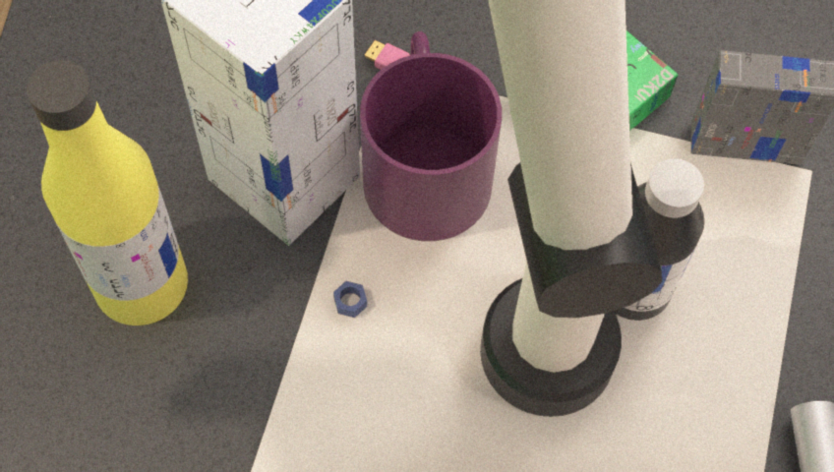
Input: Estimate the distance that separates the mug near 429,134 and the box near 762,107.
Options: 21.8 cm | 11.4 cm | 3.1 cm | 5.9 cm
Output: 21.8 cm
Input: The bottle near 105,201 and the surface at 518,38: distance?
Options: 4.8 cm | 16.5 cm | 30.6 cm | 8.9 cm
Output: 30.6 cm
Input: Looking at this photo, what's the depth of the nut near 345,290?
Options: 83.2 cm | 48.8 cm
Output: 83.2 cm
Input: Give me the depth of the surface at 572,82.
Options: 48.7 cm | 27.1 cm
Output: 48.7 cm
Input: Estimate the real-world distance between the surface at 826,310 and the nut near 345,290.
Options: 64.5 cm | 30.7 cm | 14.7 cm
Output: 30.7 cm
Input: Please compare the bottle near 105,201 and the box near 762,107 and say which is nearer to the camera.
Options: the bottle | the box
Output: the bottle
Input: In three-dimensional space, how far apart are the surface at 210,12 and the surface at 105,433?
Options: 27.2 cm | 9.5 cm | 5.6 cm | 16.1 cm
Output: 27.2 cm
